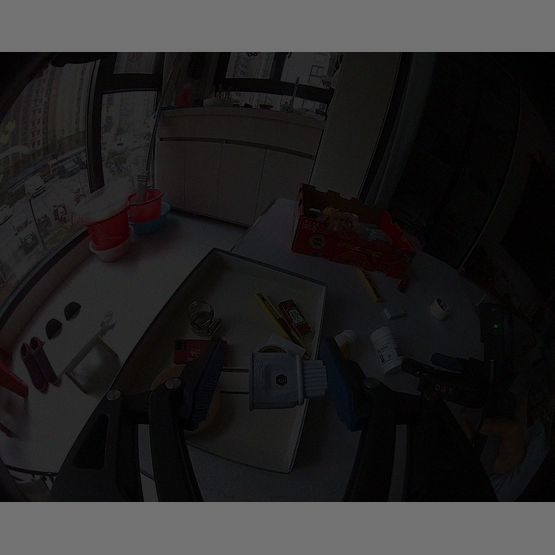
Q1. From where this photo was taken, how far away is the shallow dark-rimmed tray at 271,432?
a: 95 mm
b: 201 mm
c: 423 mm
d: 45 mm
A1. b

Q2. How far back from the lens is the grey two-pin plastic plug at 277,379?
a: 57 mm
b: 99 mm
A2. b

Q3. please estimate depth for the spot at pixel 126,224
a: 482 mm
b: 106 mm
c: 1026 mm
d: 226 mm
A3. c

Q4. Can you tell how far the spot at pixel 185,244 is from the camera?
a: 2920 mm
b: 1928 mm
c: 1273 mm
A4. c

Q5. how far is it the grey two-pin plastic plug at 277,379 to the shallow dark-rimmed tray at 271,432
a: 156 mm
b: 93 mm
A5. a

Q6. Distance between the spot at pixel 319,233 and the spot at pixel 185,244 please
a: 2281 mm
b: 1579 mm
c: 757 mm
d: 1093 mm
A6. d

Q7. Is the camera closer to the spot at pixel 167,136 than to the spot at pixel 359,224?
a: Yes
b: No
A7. b

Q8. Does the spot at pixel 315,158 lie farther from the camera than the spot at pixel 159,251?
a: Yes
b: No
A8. b

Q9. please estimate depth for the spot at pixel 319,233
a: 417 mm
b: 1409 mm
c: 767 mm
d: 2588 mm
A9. a

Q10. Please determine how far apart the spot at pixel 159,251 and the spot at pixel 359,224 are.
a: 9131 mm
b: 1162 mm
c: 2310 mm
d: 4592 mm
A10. b

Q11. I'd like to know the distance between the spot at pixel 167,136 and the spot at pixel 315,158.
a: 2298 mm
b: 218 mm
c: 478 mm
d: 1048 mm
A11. d

